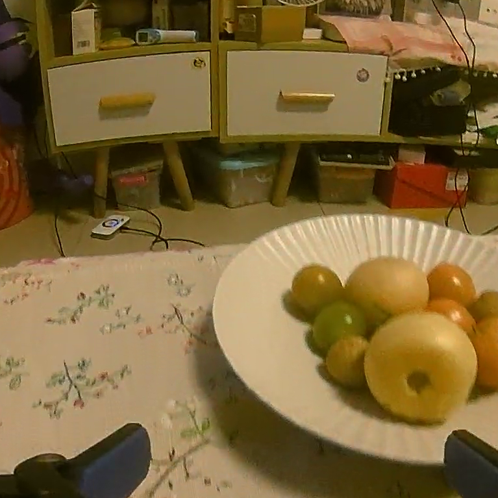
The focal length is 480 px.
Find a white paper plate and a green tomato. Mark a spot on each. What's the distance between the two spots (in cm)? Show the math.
White paper plate: at (260, 337), depth ≈ 25.4 cm
Green tomato: at (339, 320), depth ≈ 25.9 cm
Offset in the image plane ≈ 4.3 cm
Depth offset = 25.9 - 25.4 = 0.5 cm
Total distance = √(offset in the image plane² + depth offset²) = √(4.3² + 0.5²) = 4.3 cm
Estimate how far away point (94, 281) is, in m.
0.33
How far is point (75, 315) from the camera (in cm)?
30.1
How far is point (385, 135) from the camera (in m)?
1.09
